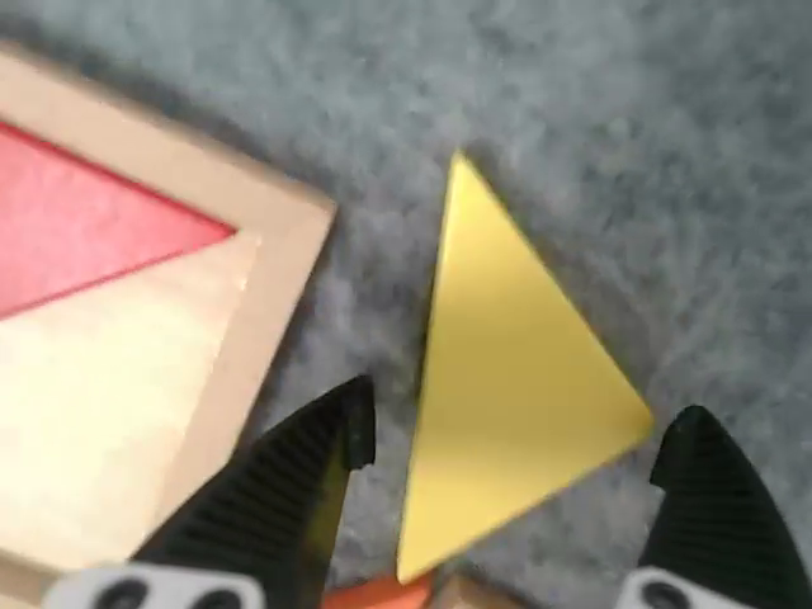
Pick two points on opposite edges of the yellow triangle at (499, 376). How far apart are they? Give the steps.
Actual size: about 4.2 cm
Edge pixels: (422, 366), (640, 395)
Size in the image = sqrt((640 - 422)^2 + (395 - 366)^2) = 220 px
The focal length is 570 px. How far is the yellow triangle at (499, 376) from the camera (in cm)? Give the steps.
Depth = focal length * actual size / size in the image = 570 * 4.2 / 220 = 10.9 cm
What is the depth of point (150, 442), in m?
0.120
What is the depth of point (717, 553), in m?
0.080
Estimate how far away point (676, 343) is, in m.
0.116
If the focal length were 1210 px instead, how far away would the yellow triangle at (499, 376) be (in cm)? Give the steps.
Depth = focal length * actual size / size in the image = 1210 * 4.2 / 220 = 23.1 cm
